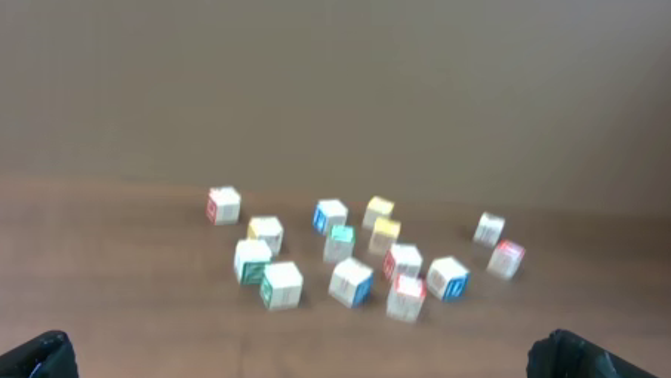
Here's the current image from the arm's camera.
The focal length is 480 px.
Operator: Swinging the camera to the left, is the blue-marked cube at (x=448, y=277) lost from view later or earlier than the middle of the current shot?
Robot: earlier
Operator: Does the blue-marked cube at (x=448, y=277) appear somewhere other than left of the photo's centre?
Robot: yes
